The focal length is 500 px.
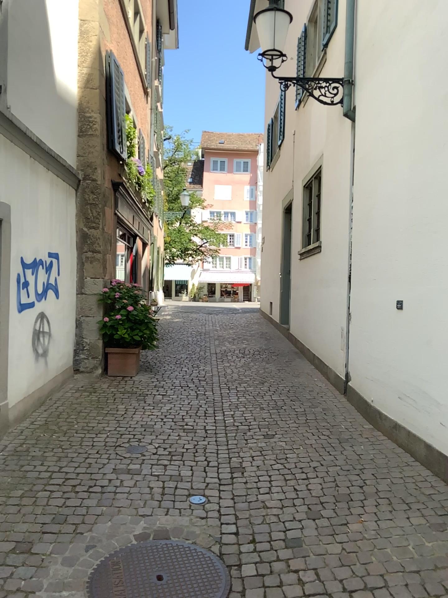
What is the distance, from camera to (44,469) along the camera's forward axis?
3713 millimetres

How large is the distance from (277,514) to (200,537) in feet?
1.76

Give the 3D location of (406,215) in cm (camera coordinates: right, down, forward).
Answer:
(154, -70, 422)

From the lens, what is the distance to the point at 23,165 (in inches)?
188

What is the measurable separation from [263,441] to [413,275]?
6.29 feet

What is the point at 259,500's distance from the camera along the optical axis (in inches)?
133

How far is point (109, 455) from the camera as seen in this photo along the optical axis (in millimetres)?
4035

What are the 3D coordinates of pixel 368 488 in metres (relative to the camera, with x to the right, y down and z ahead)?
(1.00, 1.33, 3.46)

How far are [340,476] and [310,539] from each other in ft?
2.87

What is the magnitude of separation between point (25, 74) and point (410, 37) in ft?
11.7

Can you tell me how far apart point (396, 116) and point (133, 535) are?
3953mm

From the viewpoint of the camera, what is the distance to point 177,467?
388cm

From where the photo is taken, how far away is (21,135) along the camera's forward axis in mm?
4586

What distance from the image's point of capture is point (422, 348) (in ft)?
12.7

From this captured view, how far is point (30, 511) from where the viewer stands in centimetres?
312

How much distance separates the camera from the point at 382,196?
186 inches

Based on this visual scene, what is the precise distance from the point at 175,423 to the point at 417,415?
2.26 m

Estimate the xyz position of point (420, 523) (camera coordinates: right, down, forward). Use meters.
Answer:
(1.17, 1.35, 2.98)
